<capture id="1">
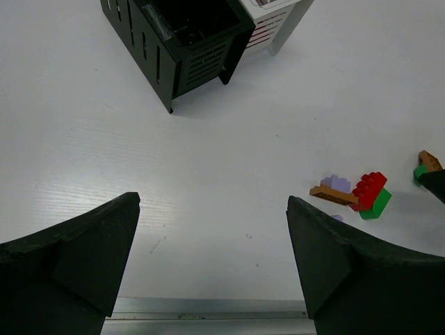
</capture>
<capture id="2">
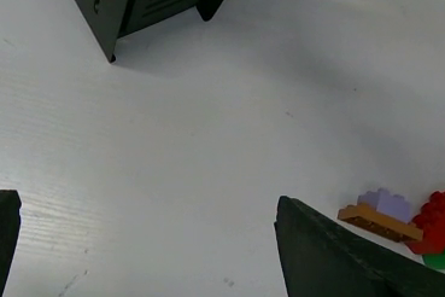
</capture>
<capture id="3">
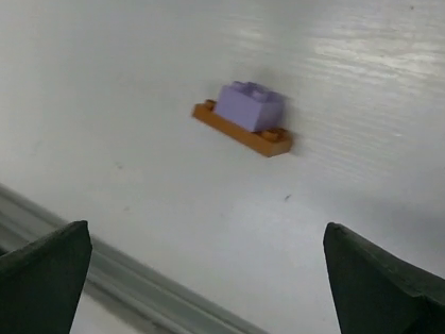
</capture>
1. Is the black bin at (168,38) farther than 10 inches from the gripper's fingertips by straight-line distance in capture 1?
No.
